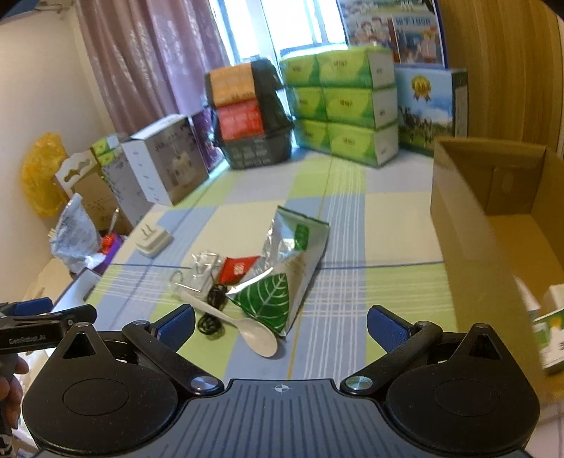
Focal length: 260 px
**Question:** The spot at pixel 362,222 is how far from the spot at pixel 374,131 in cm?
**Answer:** Around 20 centimetres.

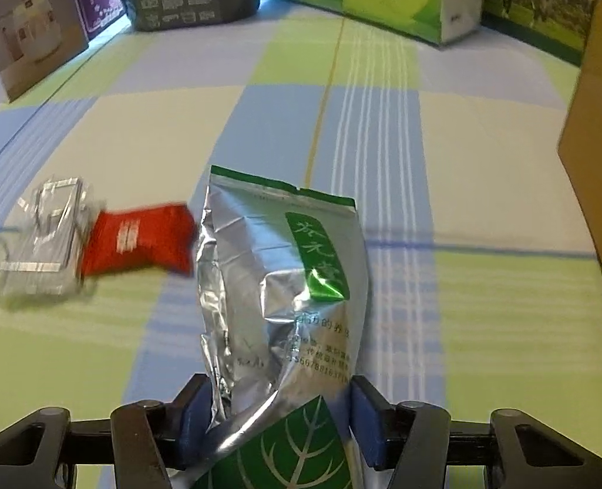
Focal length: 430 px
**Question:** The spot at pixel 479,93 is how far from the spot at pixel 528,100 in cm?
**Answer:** Around 5 centimetres.

